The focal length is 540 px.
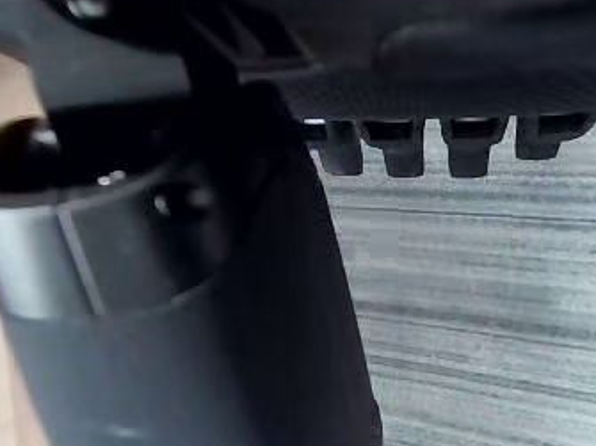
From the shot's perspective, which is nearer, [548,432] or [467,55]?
[467,55]

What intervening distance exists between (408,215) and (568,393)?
0.268m

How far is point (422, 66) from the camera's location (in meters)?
0.059

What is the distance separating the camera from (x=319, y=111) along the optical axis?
0.249 feet

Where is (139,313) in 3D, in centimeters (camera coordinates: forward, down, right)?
(5.1, 0.8, -1.4)

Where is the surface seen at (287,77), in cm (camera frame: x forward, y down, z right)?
(6.4, -1.7, -0.1)

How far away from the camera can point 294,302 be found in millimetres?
62

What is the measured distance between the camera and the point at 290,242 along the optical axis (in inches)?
2.49

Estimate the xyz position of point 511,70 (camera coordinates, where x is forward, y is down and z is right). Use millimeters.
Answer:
(58, -17, 24)

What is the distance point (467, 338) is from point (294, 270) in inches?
22.97

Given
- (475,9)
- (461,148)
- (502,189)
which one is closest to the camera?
(475,9)

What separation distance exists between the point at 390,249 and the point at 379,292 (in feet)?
0.196

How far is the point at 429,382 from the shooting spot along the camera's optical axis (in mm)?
630

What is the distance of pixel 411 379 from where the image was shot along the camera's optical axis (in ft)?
2.113

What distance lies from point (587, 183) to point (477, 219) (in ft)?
0.394

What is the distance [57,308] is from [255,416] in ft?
0.068

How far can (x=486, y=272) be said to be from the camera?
56.4 cm

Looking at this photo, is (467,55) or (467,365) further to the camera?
(467,365)

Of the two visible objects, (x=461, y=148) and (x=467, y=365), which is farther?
(x=467, y=365)

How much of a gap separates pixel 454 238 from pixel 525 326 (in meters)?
0.126

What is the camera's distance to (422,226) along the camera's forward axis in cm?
60.4

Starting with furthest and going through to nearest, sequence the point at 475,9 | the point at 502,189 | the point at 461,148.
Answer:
the point at 502,189 > the point at 461,148 > the point at 475,9

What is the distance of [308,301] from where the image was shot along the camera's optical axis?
6.5 centimetres
